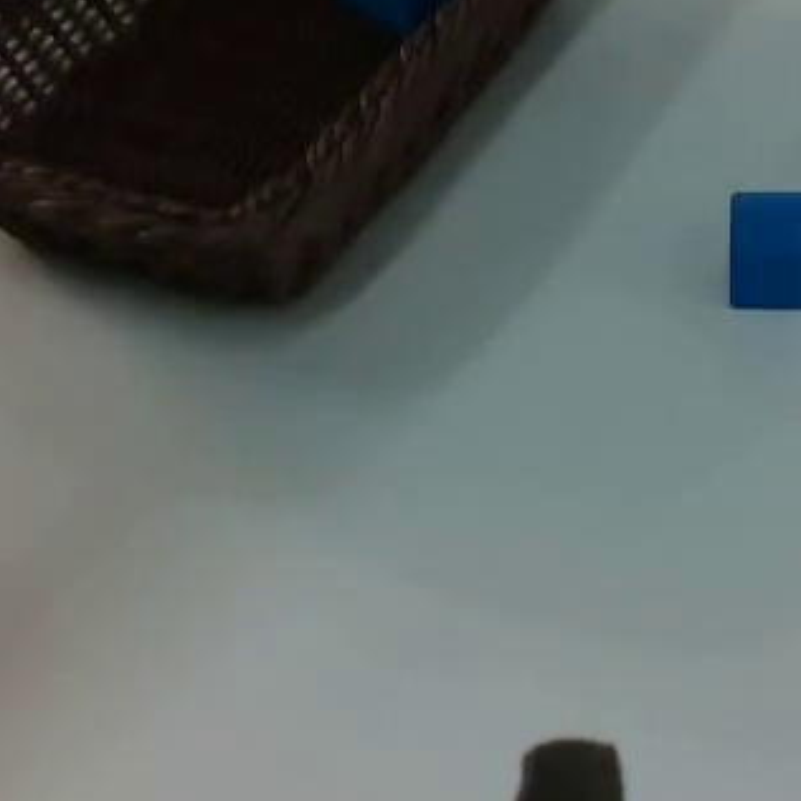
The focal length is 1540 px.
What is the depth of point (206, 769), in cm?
43.4
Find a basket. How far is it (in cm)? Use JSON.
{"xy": [150, 92], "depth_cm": 62.3}
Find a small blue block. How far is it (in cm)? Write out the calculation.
Pixel: (769, 221)
Endpoints: (773, 193), (773, 307)
Apparent size = 307 - 193 = 114 px
Physical size ≈ 3.9 cm
Distance = focal length * physical size / apparent size = 1540 * 3.9 / 114 = 52.7 cm
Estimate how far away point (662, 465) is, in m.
0.496
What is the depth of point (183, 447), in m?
0.514
